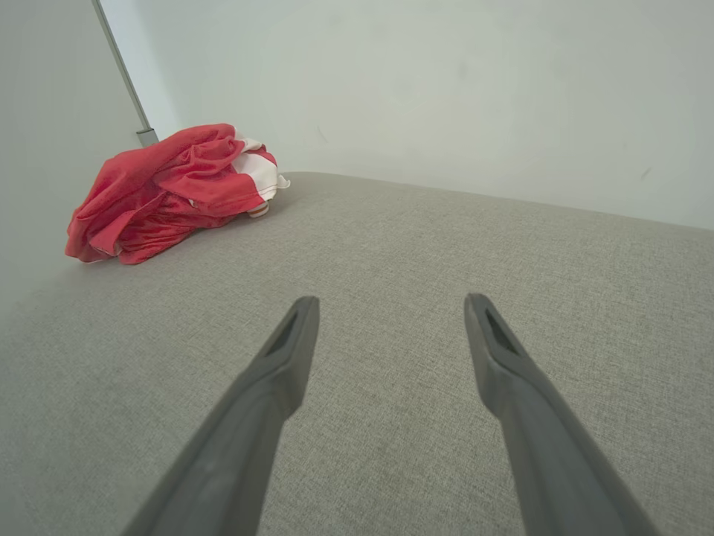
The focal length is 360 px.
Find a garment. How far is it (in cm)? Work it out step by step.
Location: (173, 187)
Edge pixels: (68, 232), (269, 153)
Size in the image = sqrt((269 - 68)**2 + (232 - 153)**2) = 216 px
Actual size ~ 23.3 cm
Distance = focal length * actual size / size in the image = 360 * 23.3 / 216 = 38.8 cm
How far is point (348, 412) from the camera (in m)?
0.210
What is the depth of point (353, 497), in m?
0.178
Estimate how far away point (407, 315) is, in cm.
26.3
